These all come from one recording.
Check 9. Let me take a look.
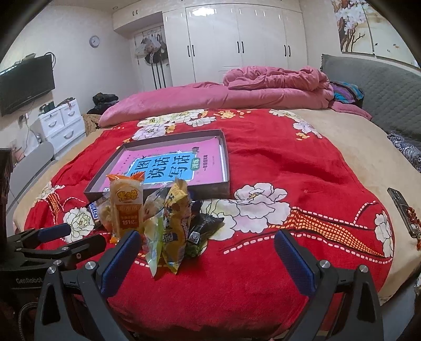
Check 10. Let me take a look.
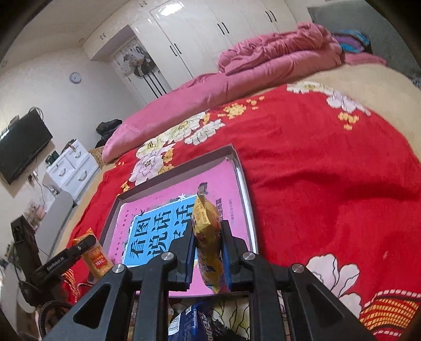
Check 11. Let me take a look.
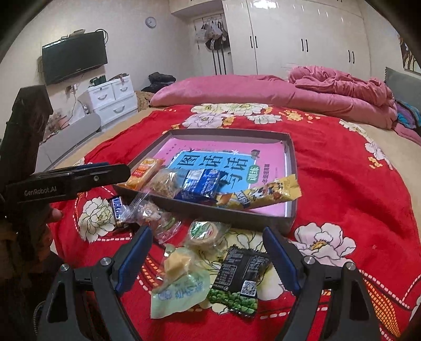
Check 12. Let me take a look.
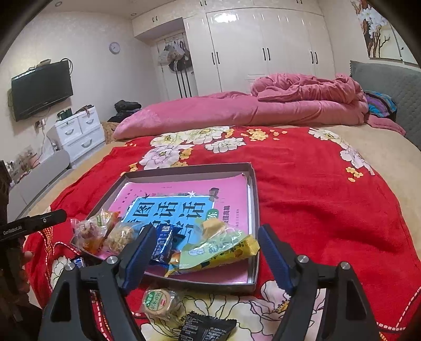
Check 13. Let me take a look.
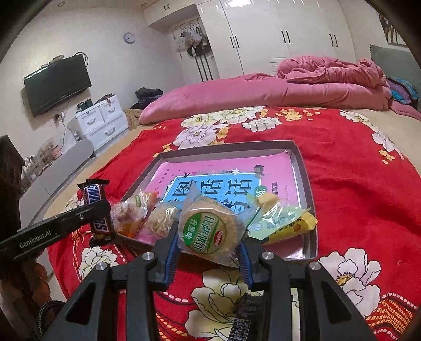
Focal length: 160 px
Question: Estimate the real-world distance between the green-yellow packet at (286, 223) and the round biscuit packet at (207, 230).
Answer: 4.1 inches

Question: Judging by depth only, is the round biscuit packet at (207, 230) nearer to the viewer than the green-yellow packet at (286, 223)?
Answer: Yes

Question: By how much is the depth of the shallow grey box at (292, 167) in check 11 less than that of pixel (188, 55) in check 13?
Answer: 89.2 inches

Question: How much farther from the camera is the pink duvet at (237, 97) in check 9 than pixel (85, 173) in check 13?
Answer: 4.6 inches

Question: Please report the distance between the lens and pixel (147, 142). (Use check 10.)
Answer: 23.4 inches

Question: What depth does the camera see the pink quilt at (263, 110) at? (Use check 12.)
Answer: 22.5 inches

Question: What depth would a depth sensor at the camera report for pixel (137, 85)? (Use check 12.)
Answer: 89.5 inches

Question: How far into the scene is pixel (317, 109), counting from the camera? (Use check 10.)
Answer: 9.8 inches

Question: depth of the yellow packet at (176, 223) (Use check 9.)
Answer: 6.2 inches

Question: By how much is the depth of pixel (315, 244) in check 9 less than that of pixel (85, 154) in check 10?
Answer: 45.9 inches

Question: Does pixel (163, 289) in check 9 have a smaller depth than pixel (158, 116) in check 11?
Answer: Yes

